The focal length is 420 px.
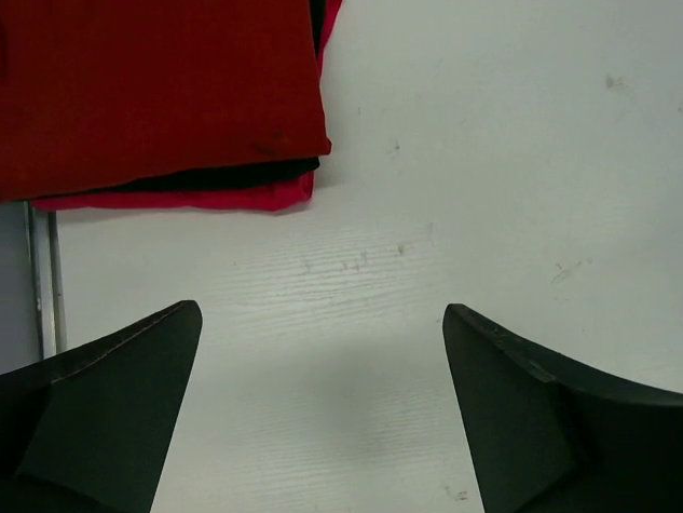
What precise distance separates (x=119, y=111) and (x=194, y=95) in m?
0.053

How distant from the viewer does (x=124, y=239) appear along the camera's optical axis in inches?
13.47

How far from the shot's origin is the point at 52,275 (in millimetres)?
343

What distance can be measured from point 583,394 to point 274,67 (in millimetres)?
267

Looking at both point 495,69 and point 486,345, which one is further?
point 495,69

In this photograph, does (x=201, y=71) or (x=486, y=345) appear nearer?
(x=486, y=345)

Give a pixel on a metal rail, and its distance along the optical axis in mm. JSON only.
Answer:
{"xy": [39, 279], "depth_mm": 347}

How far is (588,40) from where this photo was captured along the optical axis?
359mm

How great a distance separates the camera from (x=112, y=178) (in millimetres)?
287

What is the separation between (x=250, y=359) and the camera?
0.327m

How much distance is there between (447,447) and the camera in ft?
1.034

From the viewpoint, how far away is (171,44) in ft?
0.926

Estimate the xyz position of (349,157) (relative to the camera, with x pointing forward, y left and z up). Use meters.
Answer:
(0.348, -0.006, 0.081)

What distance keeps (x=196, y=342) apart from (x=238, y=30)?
0.223 metres

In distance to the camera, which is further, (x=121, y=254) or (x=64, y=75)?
(x=121, y=254)

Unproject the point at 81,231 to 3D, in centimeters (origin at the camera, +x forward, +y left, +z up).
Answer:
(34.4, 21.5, 2.1)

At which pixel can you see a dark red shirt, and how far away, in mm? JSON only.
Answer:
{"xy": [159, 95], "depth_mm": 278}

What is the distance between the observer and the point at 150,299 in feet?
1.099

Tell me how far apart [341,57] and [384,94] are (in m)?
0.049
